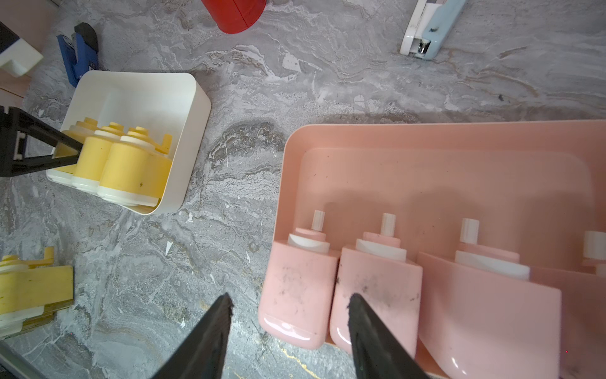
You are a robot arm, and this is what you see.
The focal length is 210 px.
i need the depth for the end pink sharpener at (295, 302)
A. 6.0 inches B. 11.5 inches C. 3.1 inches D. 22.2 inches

A

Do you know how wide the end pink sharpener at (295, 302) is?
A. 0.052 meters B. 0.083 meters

A

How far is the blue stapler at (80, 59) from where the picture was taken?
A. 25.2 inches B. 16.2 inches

B

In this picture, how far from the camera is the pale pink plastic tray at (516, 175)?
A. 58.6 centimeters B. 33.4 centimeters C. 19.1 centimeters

C

